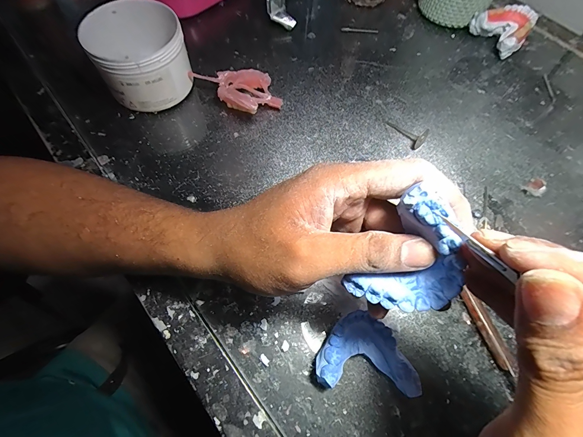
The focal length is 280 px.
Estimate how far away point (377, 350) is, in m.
0.200
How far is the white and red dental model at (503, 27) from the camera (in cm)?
35.6
